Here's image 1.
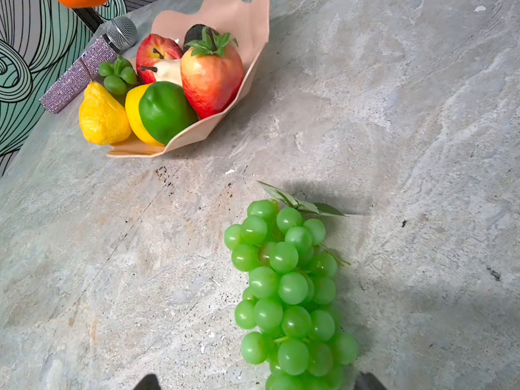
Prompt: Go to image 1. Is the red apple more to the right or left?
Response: Left

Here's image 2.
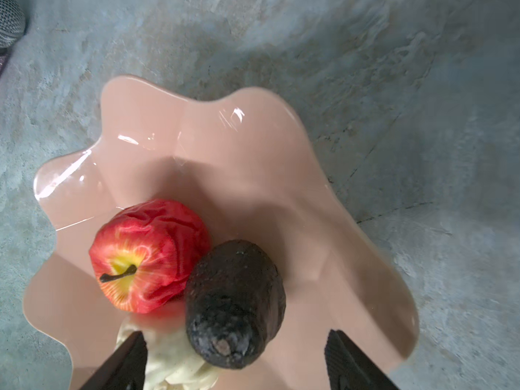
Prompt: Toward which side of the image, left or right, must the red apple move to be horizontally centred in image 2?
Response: Right

